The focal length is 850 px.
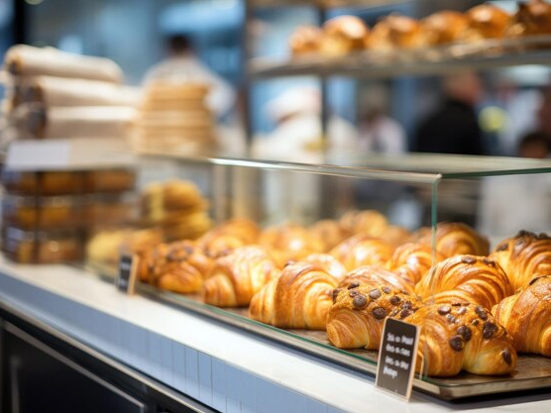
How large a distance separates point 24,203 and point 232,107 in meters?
3.07

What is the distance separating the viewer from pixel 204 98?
358 cm

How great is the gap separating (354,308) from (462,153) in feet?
14.5

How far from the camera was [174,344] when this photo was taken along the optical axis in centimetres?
195

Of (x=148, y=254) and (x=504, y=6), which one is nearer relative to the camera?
(x=148, y=254)

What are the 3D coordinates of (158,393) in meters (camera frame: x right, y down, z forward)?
(-0.28, 0.44, 2.01)

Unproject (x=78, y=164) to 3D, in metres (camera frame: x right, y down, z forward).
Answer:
(-0.72, -0.15, 3.12)

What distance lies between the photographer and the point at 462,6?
516 cm

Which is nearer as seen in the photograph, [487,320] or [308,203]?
[487,320]

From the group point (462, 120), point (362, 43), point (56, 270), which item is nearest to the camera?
point (56, 270)

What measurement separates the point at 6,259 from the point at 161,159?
3.15 feet

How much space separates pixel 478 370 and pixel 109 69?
95.0 inches

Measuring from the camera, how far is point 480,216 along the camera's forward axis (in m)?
3.75

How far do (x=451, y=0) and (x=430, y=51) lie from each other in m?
1.55

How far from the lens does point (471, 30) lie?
3108 mm

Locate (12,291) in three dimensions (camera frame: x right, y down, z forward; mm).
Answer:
(-918, 298, 2967)

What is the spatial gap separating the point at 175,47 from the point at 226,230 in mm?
3811

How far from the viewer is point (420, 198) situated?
4.38 m

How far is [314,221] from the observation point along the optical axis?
10.0 feet

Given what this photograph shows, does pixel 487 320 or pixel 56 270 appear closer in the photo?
pixel 487 320

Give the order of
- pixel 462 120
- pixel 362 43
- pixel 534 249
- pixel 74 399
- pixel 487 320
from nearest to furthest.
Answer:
pixel 487 320 → pixel 534 249 → pixel 74 399 → pixel 362 43 → pixel 462 120

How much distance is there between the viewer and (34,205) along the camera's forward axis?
125 inches

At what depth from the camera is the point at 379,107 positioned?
888 centimetres
